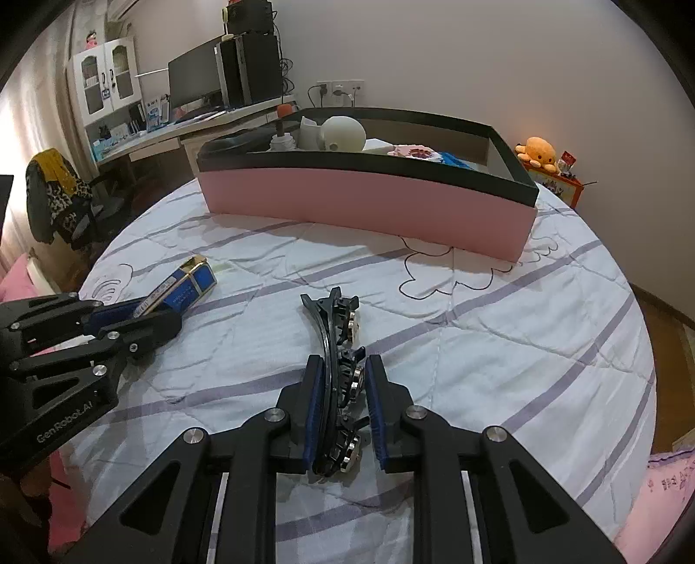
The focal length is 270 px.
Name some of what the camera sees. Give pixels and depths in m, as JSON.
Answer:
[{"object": "pink box", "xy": [369, 191], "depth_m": 0.172}, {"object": "orange plush toy", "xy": [539, 152], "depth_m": 0.735}, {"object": "black hair clip", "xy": [337, 321], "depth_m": 0.133}]

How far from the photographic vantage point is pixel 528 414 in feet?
0.306

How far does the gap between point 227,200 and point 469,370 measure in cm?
23.2

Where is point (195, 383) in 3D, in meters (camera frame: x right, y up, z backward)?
(-0.073, -0.043, -0.114)

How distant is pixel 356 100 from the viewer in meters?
1.040

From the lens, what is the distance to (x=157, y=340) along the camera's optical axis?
0.123 m

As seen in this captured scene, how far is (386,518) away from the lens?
7.3cm

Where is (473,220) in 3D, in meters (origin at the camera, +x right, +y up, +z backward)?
(0.087, 0.051, -0.159)

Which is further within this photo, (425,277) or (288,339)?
(425,277)

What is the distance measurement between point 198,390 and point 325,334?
0.228 ft

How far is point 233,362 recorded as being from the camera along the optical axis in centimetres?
12.3

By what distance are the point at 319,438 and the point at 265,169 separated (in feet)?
0.611

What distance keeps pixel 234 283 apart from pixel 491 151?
12.99 inches

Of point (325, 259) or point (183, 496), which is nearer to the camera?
point (183, 496)

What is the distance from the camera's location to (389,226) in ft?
0.610

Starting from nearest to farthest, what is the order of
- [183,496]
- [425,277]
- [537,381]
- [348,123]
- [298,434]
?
[183,496]
[298,434]
[537,381]
[425,277]
[348,123]

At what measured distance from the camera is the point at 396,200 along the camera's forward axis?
17.0 cm

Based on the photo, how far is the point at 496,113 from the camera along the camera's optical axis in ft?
2.760
